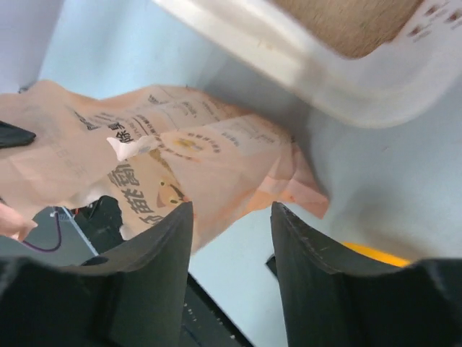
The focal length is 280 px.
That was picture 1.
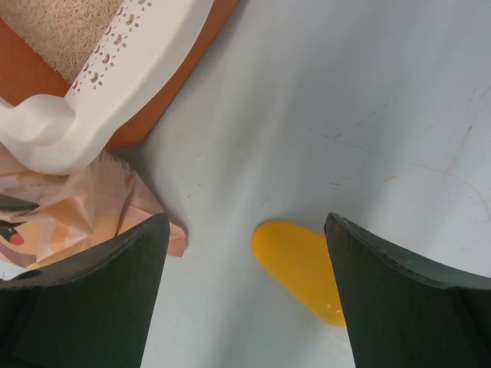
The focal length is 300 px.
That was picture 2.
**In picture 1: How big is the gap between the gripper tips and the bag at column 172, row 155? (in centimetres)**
~6.8 cm

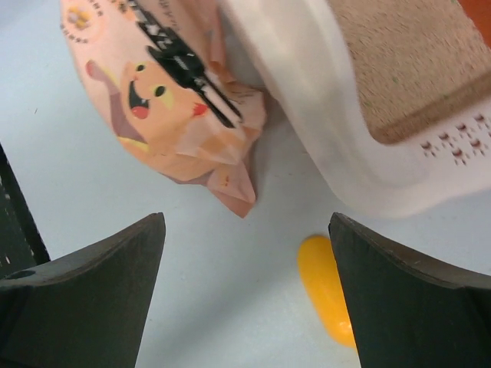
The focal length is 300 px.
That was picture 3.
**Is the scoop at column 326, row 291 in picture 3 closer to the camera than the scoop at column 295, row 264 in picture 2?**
no

